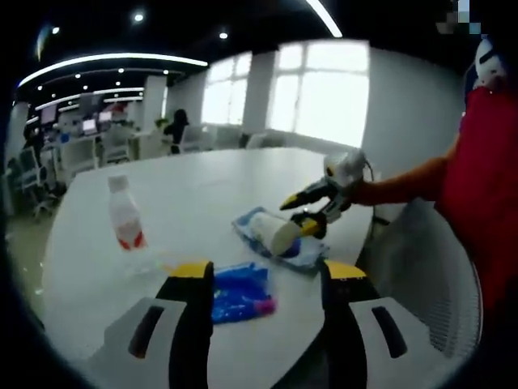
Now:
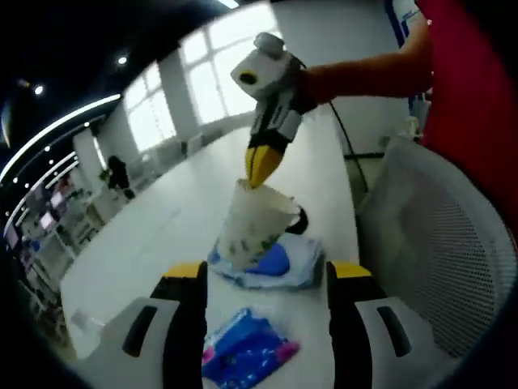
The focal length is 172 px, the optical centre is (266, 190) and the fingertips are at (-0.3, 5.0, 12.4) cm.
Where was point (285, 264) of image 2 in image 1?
[295, 250]
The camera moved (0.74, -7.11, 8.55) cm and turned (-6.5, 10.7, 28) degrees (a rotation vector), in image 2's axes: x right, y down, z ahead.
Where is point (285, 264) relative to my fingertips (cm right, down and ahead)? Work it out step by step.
Match in image 1: (295, 250)
Lens distortion: too large to triangulate
Depth by eye ≈ 27.8 cm
Right of the camera ≈ 3.3 cm
Down from the camera ≈ 12.9 cm
From the fingertips = (right, down, depth) − fingertips = (3.3, 12.9, 27.8) − (-0.3, 5.0, 12.4) = (3.6, 7.9, 15.4) cm
If I closed now, would that point be between the fingertips? no
